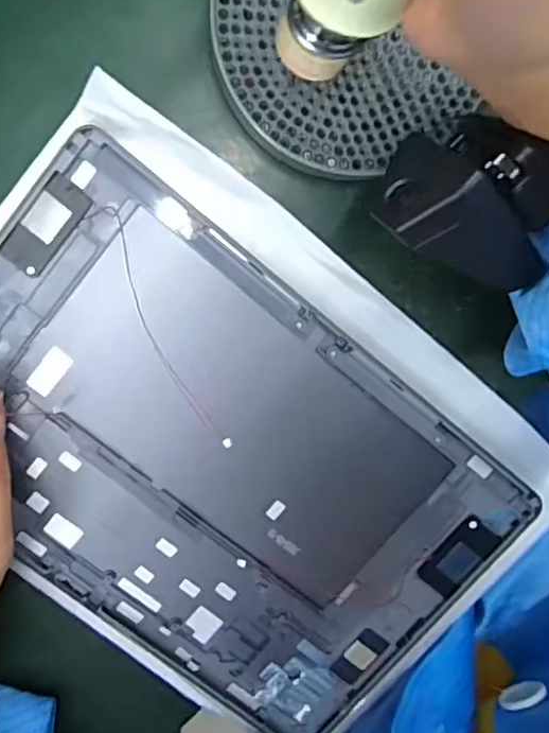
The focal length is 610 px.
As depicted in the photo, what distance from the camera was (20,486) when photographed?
0.845 ft

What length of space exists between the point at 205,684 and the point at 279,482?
0.345 ft

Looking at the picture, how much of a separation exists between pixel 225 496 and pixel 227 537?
18 mm

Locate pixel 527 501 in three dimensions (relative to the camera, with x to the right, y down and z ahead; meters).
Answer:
(0.111, 0.059, 0.283)

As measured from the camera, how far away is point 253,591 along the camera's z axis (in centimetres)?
28.0

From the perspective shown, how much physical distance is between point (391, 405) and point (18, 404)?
0.527 ft

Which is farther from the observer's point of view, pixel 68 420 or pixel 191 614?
pixel 191 614

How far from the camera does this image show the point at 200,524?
272 millimetres

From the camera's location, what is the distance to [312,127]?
0.791ft

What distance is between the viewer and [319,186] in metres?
0.251

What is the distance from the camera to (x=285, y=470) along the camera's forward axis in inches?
10.82

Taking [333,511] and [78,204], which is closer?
[78,204]

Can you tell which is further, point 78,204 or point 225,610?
point 225,610

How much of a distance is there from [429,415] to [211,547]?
113 mm

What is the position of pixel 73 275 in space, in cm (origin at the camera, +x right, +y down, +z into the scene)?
(-8.4, -3.8, 24.4)

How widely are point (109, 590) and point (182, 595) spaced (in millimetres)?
34

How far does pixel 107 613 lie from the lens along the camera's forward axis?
272mm

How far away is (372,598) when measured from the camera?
0.944 feet

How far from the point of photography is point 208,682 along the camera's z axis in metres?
0.286

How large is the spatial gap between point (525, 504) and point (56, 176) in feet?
0.802

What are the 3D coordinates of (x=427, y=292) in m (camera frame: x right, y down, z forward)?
(0.065, -0.032, 0.269)
